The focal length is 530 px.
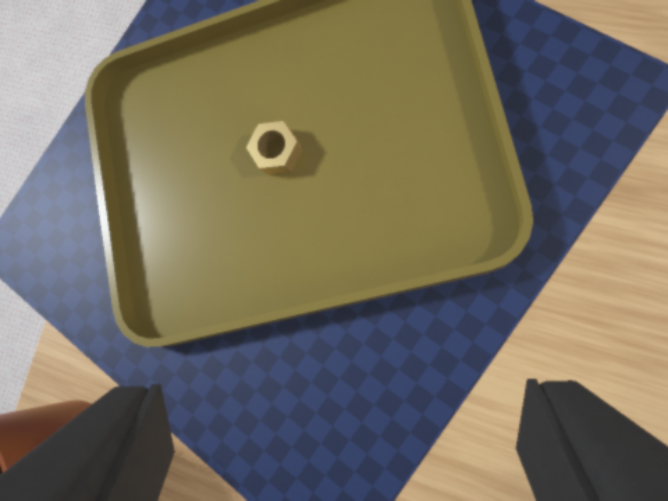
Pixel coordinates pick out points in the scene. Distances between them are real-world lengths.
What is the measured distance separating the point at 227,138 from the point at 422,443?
254mm

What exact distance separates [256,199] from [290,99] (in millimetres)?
78

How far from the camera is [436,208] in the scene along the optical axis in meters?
0.358

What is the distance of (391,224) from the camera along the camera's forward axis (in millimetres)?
363

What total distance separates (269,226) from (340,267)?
0.061 meters

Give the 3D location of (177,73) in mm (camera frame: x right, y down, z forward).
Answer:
(-123, -139, 416)

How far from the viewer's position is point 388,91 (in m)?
0.376

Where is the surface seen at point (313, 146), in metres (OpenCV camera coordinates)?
(-0.015, -0.074, 0.383)

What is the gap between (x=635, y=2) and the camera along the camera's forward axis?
35.2 centimetres

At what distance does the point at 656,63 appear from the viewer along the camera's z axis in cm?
34.4

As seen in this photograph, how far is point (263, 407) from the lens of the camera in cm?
36.8

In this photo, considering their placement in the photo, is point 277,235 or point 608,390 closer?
point 608,390

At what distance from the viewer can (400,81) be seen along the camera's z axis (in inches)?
14.79

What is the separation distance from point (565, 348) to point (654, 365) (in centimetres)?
4.9

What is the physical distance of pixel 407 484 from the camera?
34.2 centimetres

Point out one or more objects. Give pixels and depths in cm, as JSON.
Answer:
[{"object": "nut", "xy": [265, 139], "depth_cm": 38.2}, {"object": "tray", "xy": [354, 185], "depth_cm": 37.2}]
